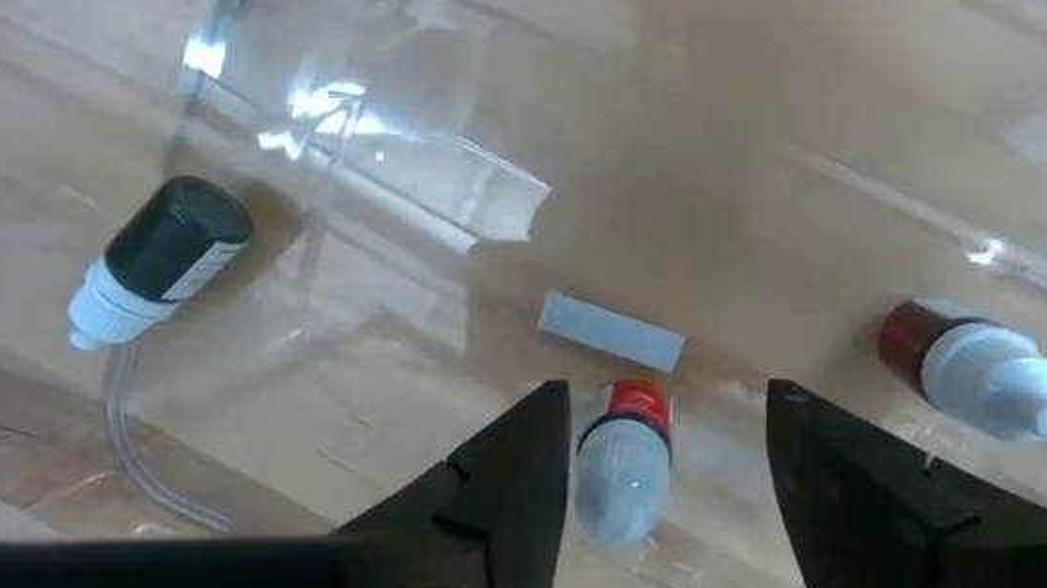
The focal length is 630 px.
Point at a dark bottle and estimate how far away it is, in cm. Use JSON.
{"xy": [154, 260], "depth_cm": 13.3}
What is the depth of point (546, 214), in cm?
14.2
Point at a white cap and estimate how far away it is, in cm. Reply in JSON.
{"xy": [623, 454], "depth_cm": 10.8}
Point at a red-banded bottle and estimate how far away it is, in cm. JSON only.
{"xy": [625, 412], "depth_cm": 11.9}
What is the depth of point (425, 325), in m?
0.15
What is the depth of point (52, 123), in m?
0.15
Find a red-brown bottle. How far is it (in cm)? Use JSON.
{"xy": [971, 362], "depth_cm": 10.1}
